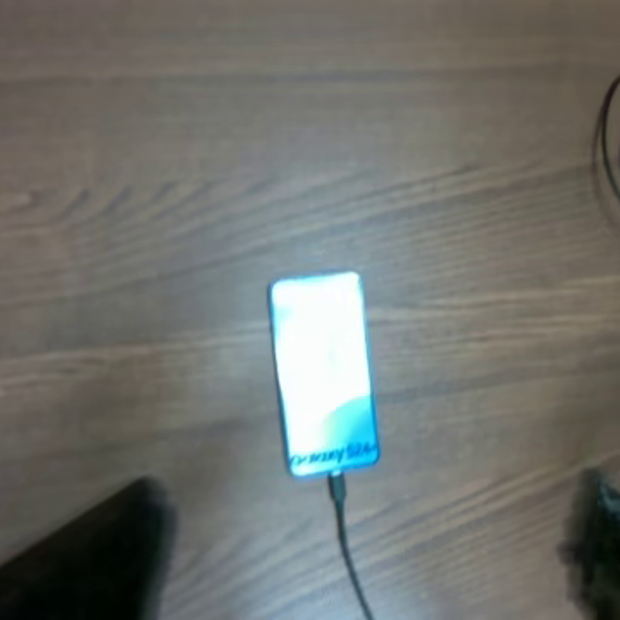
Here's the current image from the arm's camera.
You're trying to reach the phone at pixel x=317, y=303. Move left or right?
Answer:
Measured against the claw, the phone at pixel x=317, y=303 lies left.
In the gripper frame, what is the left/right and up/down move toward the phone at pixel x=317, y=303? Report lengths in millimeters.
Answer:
To line the gripper up with the phone at pixel x=317, y=303 in its own frame, it should move 50 mm to the left and 124 mm down.
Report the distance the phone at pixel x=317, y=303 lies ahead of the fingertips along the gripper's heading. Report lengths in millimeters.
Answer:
The approach depth from the fingertips to the phone at pixel x=317, y=303 is about 342 mm.
